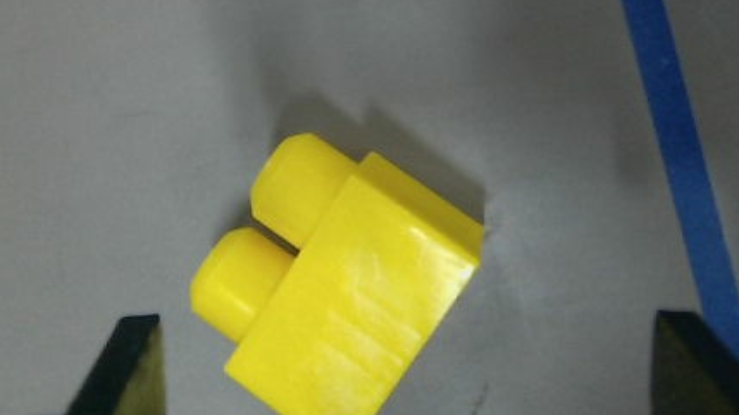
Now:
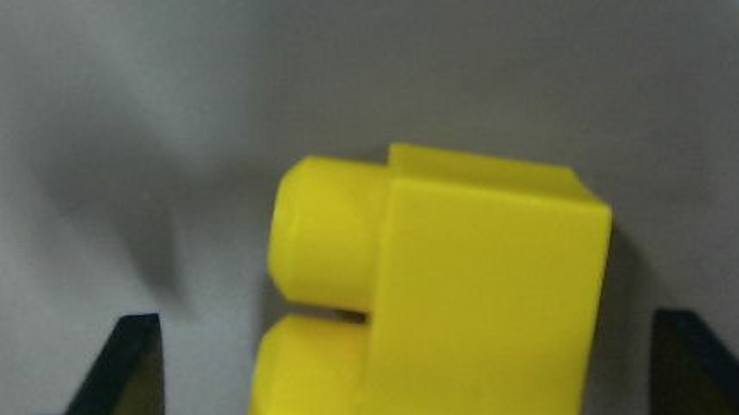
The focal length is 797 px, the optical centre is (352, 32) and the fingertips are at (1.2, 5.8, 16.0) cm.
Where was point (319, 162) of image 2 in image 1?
[314, 140]
